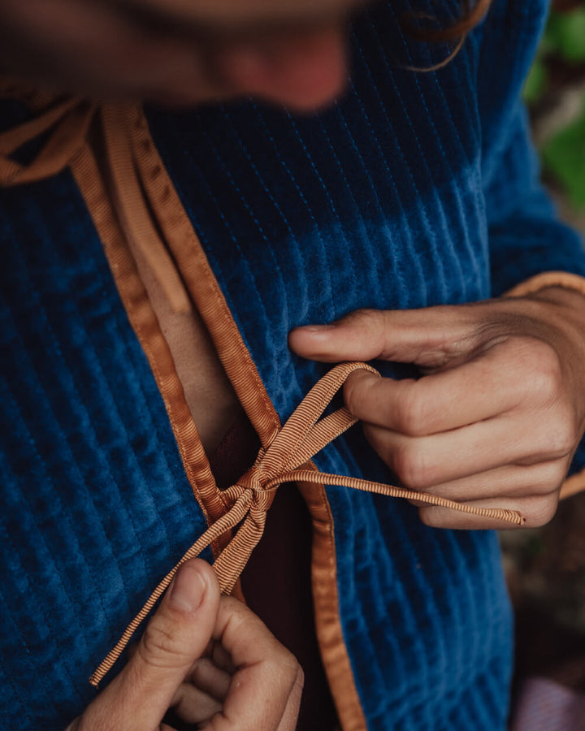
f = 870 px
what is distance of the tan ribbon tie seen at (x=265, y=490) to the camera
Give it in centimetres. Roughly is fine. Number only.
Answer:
30
